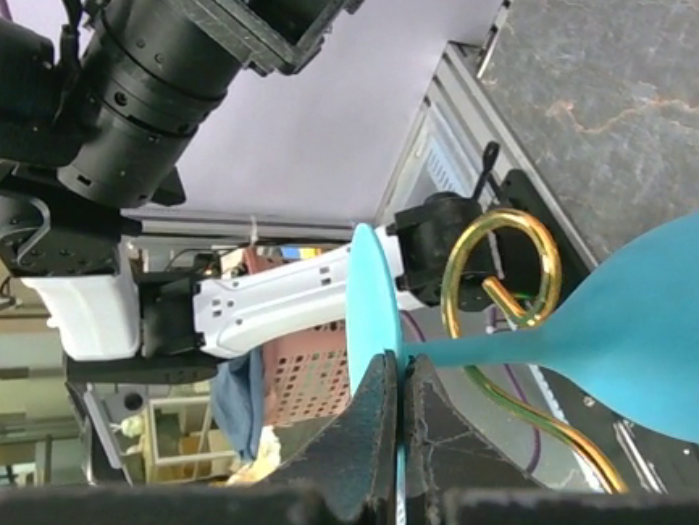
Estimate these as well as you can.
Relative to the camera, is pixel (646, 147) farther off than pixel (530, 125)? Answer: No.
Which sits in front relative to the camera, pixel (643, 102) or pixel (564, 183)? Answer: Pixel (643, 102).
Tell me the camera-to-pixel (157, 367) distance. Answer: 20.7 inches.
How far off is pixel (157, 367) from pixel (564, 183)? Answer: 15.0 inches.
